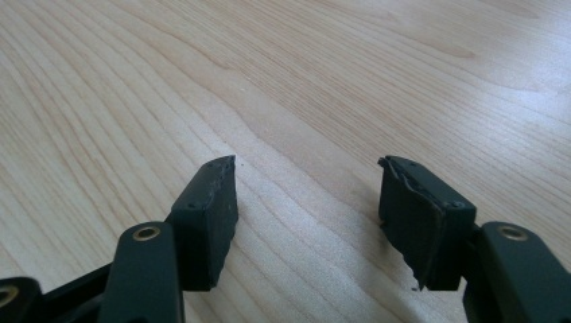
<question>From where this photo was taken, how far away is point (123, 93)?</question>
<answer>14 centimeters</answer>
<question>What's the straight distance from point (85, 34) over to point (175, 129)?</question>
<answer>9 centimeters</answer>
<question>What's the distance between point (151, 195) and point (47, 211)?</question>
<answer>4 centimeters</answer>
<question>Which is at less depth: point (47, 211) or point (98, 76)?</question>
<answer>point (47, 211)</answer>
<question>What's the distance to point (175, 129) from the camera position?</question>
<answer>13 centimeters</answer>
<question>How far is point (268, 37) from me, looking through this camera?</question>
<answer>16 centimeters</answer>
